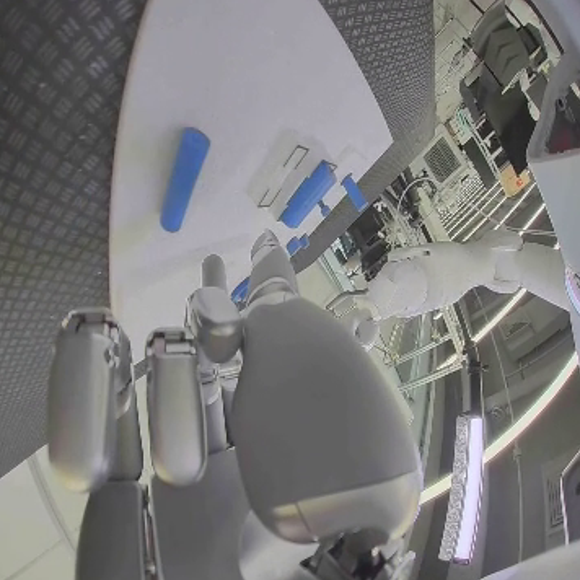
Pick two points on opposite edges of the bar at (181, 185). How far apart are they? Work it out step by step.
Real size ≈ 4.9 cm
Opposite edges: (168, 232), (198, 128)
Apparent size = √((198 - 168)² + (232 - 128)²) = 108 px
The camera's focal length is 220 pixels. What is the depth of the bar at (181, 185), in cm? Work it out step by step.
Distance from the camera = focal length × real size / apparent size = 220 × 4.9 / 108 = 10.0 cm
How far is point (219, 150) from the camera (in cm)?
12.7
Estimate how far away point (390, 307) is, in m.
0.391
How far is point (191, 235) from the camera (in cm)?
18.2
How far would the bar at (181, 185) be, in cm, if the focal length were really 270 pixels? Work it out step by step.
Distance from the camera = focal length × real size / apparent size = 270 × 4.9 / 108 = 12.2 cm
